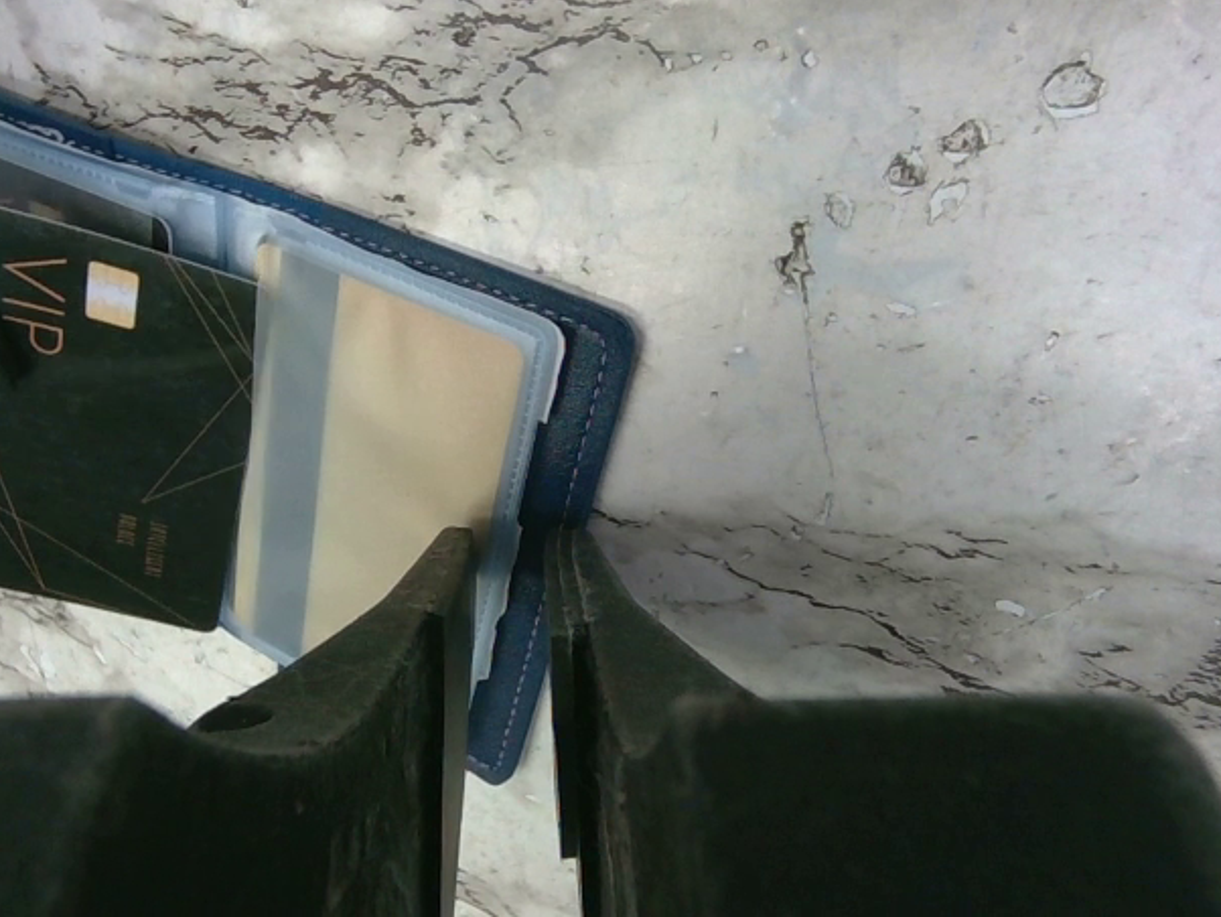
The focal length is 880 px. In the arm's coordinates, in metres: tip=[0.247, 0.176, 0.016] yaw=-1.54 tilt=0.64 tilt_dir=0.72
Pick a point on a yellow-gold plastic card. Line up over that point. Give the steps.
Yellow-gold plastic card: at (390, 451)
Where the gripper would land: (520, 539)
Gap right in the picture ≈ -0.024 m
Gap up in the picture ≈ 0.013 m
Picture right, in the arm's axes = (cos(yaw), sin(yaw)) = (cos(-1.54), sin(-1.54)) = (0.031, -1.000)
Picture up, in the arm's axes = (-sin(yaw), cos(yaw)) = (1.000, 0.031)
Move = gap right * picture right + gap up * picture up = -0.024 * (0.031, -1.000) + 0.013 * (1.000, 0.031) = (0.012, 0.024) m
Goal = tip + move = (0.247, 0.176) + (0.012, 0.024) = (0.259, 0.200) m
Length of the move = sqrt(0.012^2 + 0.024^2) = 0.027 m
Lined up before the move (within 0.02 m)? 0.027 >= 0.02, so no
